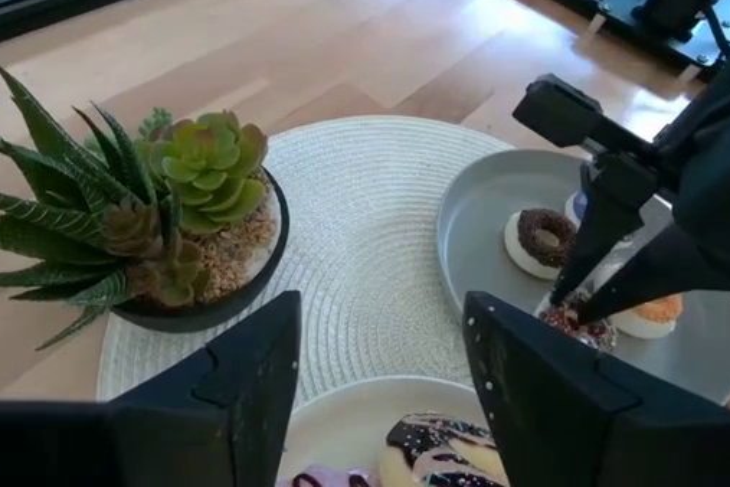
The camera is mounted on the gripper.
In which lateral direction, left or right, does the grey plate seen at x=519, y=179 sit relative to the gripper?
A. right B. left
A.
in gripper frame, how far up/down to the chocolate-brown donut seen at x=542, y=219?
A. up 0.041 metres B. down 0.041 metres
B.
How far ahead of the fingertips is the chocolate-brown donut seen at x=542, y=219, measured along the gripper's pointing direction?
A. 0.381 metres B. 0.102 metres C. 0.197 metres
C.
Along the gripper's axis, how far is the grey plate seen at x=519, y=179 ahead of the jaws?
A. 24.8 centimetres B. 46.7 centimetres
A.
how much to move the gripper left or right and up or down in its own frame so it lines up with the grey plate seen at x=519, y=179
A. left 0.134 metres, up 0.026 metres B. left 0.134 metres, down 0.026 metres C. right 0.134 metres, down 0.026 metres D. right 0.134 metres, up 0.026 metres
C.
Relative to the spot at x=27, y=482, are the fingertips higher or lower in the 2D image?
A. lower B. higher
B.
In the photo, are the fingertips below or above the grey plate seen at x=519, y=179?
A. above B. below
B.
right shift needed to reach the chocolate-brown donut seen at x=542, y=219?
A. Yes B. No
A.
